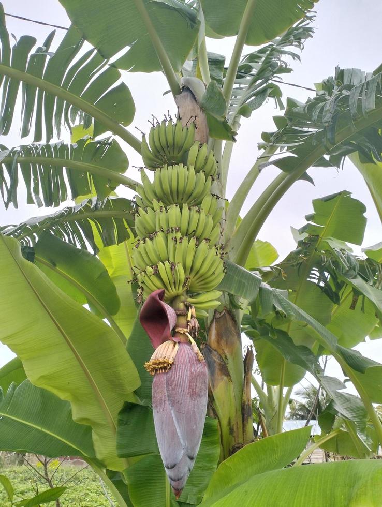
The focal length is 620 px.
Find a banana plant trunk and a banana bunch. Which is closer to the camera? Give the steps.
Banana plant trunk: at (229, 382), depth ≈ 169.4 cm
Banana bunch: at (179, 219), depth ≈ 152.5 cm
Depths: 152.5 < 169.4
Closer to the camera: banana bunch
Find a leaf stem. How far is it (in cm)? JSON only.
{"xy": [245, 191], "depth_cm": 205.9}
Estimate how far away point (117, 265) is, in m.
2.538
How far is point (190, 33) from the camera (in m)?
1.871
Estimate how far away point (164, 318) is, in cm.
133.8
